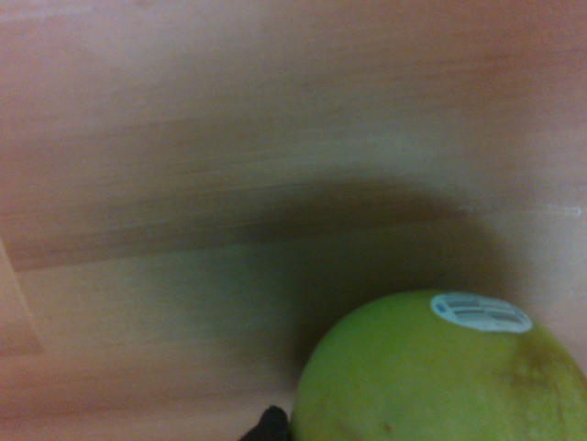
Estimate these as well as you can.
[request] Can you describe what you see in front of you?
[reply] I see a round green fruit with a small oval sticker at the bottom right of the view, resting on a wooden surface. It casts a soft shadow on the wood, and a small dark shape pokes in at the bottom edge beside it. The rest of the view is mostly bare wood grain.
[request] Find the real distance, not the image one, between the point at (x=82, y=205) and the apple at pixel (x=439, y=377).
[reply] roughly 7.6 cm
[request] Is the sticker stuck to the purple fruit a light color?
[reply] The sticker is light, but the fruit it's on is green, not purple.
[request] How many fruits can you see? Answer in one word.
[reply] One
